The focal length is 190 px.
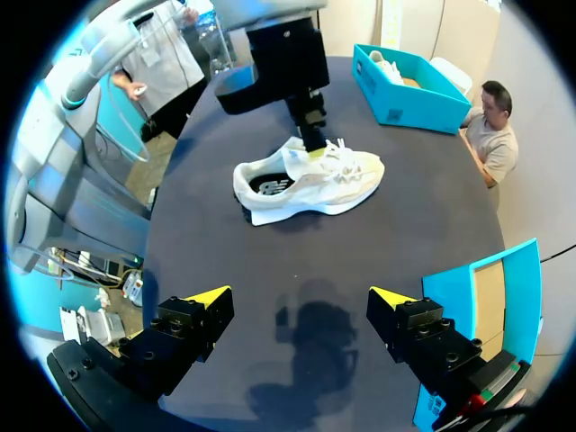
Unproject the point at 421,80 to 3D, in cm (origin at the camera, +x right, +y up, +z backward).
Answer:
(49.7, 58.0, -49.4)

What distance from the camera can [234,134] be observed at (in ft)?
1.57

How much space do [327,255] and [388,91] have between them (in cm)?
41.0

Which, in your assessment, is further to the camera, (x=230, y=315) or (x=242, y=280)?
(x=242, y=280)

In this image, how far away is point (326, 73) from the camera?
5.53 inches

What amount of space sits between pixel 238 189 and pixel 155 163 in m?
2.06

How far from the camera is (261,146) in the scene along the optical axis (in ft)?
1.47

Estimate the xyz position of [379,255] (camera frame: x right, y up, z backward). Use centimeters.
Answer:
(14.6, -6.3, -32.8)

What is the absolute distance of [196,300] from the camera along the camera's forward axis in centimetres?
8.3

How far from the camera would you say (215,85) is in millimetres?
633

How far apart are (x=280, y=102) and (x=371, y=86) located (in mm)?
288

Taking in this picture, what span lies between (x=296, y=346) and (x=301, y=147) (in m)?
0.35

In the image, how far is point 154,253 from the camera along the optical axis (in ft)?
1.20

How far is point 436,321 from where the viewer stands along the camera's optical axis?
6.5 centimetres

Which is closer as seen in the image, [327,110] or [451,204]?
[451,204]

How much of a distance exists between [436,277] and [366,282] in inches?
6.04

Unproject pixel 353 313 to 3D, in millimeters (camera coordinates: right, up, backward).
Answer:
(92, -162, -296)

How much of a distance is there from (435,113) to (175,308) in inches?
25.07

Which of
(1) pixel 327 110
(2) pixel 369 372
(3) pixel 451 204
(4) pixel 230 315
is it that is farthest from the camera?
(1) pixel 327 110

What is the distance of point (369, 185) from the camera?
33.2 cm

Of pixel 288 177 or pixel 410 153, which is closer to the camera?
pixel 288 177

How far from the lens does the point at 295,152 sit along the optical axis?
0.30 meters

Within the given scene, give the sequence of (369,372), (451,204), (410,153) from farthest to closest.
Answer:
(410,153)
(451,204)
(369,372)
